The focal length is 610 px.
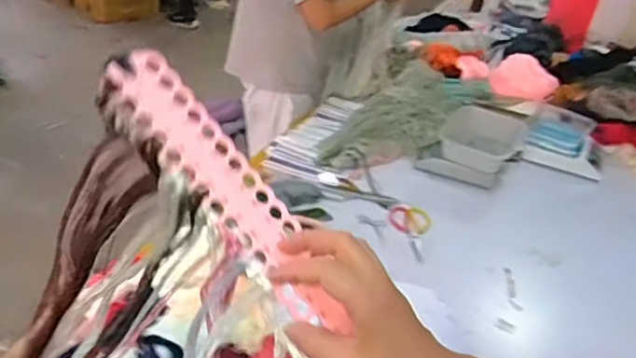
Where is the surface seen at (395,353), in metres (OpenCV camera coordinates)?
(0.052, 0.116, 0.405)

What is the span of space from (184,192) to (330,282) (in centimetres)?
12.0

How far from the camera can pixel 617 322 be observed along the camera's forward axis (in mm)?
1769

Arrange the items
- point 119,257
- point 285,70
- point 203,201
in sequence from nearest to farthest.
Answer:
1. point 203,201
2. point 119,257
3. point 285,70

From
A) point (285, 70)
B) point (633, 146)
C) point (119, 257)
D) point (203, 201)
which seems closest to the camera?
point (203, 201)

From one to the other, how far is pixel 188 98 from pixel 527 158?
1677 millimetres

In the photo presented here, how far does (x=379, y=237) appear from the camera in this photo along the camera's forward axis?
1.576 metres

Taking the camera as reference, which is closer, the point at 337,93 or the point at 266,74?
the point at 266,74

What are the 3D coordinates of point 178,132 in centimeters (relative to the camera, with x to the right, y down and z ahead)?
(-10.1, -3.3, 44.3)

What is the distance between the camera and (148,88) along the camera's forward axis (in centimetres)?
44.5

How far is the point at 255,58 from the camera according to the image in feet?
6.418

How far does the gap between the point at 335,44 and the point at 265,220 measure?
1.886 meters

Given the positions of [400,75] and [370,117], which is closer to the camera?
[370,117]

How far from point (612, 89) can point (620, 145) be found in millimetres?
232

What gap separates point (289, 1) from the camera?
1.771 metres

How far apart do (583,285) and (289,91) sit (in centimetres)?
106.8

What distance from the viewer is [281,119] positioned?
6.361 feet

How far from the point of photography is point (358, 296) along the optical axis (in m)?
0.411

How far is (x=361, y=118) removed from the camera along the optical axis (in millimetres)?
2001

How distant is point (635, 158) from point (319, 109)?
3.588ft

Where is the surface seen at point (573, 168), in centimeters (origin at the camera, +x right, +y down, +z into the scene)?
(82.0, -3.4, 195.7)

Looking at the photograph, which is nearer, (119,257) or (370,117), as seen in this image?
(119,257)

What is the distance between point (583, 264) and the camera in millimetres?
1829
